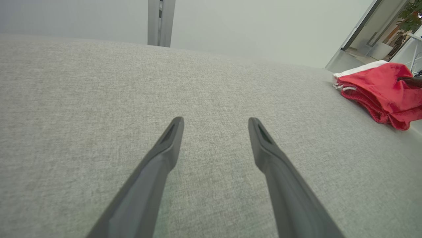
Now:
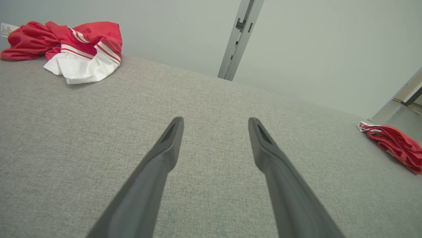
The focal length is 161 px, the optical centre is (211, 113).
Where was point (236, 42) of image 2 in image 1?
out of view
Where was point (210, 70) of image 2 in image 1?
[134, 37]
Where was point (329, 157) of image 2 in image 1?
[321, 147]
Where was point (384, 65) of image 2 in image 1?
[335, 8]
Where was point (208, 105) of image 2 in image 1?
[80, 106]
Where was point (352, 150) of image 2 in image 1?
[340, 121]
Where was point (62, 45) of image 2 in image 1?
out of view
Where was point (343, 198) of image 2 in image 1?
[365, 229]
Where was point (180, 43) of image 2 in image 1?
[72, 1]
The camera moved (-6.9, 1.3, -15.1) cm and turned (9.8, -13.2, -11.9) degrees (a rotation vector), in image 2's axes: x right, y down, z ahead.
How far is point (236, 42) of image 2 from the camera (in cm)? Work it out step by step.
Match in image 1: out of view, so can't triangulate
Estimated depth ≈ 68.0 cm
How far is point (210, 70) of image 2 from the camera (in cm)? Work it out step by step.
Match in image 1: (134, 37)
Lens distortion: small
With the camera's turn undone = (134, 37) rotated by (-9.8, 13.2, 11.9) degrees = (191, 63)
Parallax in x = 191 − 210 = -19 px
Pixels from centre = 191 − 211 = -20 px
Depth = (focal length × move right − pixels from centre × move ahead) / parallax = (161 × (-6.9) − (-20) × (-15.1)) / (-19) = (-1110.9 − 302) / (-19) = -1412.9 / (-19) = 74.4 cm
